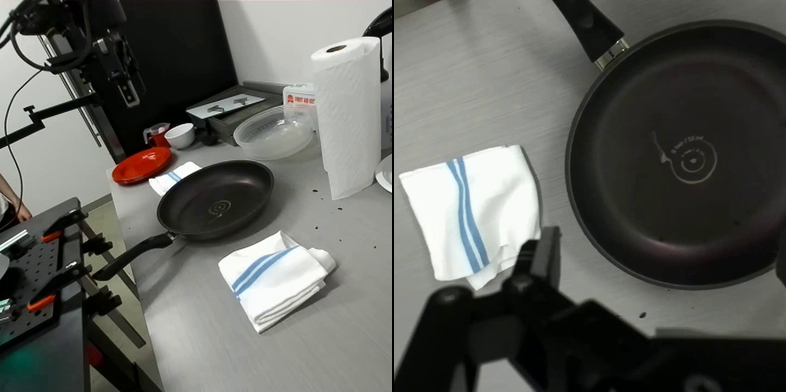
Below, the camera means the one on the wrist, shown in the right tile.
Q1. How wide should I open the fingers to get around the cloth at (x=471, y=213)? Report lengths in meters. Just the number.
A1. 0.161

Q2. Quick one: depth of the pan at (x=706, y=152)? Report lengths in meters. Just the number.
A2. 0.475

